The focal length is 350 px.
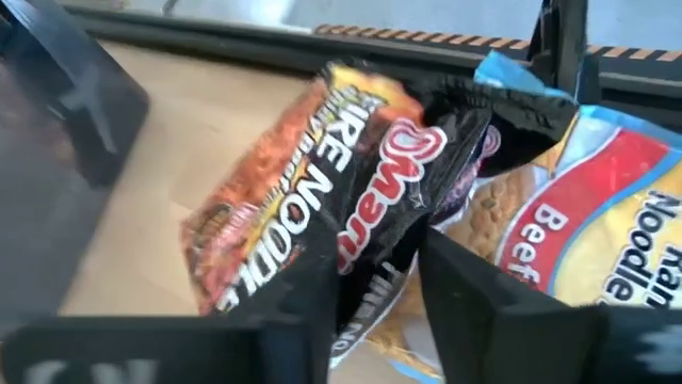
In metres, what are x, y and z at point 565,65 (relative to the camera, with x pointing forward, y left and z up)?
(0.133, -0.088, 0.049)

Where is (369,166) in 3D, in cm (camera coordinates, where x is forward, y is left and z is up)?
(10.1, -0.9, 0.7)

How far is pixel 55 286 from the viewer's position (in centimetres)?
20.8

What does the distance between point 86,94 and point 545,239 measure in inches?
9.88

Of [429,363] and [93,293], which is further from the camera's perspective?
[93,293]

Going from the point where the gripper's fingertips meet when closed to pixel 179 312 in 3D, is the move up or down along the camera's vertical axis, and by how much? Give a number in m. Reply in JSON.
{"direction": "down", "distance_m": 0.047}

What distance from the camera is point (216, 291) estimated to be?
12.1cm

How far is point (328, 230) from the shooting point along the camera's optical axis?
0.101 metres

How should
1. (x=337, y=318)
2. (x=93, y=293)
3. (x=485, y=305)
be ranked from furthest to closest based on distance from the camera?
(x=93, y=293), (x=337, y=318), (x=485, y=305)

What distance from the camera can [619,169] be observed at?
0.111 m

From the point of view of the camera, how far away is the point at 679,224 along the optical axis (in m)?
0.102

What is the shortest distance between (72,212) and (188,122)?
0.089 meters

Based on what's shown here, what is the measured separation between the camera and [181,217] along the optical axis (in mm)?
207

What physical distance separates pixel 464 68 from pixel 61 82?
22.1 cm

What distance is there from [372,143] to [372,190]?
15 millimetres

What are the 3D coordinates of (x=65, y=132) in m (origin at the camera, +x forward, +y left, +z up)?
(0.198, 0.158, 0.034)

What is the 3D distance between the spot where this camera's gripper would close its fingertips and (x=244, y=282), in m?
0.044

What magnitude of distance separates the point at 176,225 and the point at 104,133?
80mm

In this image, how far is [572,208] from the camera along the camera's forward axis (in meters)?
0.111

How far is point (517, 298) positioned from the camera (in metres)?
0.063

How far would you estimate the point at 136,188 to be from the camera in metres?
0.226

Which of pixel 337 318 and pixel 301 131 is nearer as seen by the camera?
pixel 337 318

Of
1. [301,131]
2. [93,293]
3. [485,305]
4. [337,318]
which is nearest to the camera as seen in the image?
[485,305]

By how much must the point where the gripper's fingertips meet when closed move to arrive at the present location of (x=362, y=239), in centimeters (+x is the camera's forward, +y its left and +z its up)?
(-1.4, 0.4, 0.5)

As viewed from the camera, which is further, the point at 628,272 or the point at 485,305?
the point at 628,272

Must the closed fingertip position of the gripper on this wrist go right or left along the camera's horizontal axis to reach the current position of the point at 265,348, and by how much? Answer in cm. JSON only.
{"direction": "left", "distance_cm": 1.9}

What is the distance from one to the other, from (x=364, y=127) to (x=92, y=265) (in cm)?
20.6
